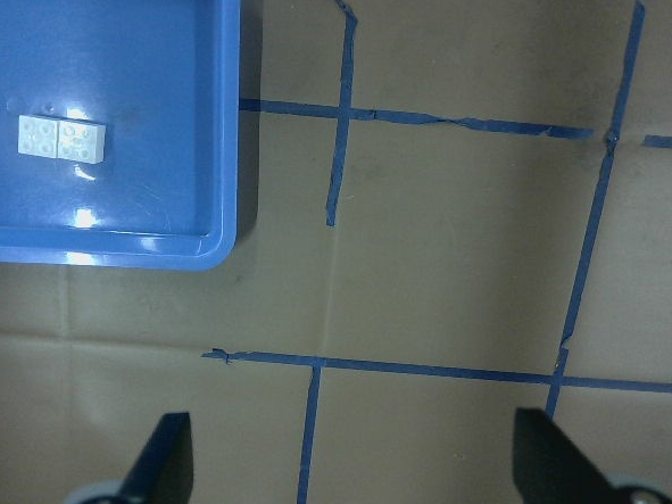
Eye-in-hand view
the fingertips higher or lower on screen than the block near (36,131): lower
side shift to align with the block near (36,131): left: 9.6in
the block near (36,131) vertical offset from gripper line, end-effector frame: up: 4.3in
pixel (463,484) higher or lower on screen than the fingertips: lower
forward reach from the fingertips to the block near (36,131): 11.7in
